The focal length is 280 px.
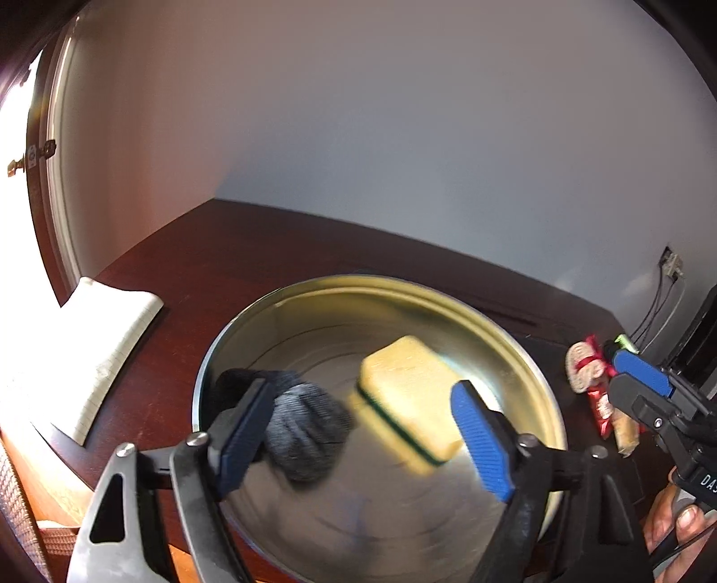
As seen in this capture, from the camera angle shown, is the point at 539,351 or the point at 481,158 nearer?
the point at 539,351

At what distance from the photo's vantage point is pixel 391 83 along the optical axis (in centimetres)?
38.4

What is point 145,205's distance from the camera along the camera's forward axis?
22.26 inches

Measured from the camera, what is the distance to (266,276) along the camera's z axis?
349 mm

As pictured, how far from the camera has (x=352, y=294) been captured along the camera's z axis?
0.26 meters

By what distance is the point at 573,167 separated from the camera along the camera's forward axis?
40.8cm

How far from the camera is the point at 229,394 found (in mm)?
171

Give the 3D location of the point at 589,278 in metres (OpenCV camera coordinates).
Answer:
(0.625, -0.079, 0.554)

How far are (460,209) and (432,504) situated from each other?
0.52m

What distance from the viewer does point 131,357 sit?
7.73 inches

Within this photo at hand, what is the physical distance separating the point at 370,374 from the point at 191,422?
156mm

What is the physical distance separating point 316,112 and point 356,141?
102mm

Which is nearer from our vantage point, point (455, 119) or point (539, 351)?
point (539, 351)

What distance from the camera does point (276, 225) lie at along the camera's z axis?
1.586 feet

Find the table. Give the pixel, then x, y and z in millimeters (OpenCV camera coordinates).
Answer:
(268, 251), at (-144, -86, 402)

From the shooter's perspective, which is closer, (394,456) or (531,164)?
(394,456)

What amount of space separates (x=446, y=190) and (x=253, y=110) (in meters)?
0.44

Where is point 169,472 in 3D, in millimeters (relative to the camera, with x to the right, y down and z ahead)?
(-57, 49, 56)
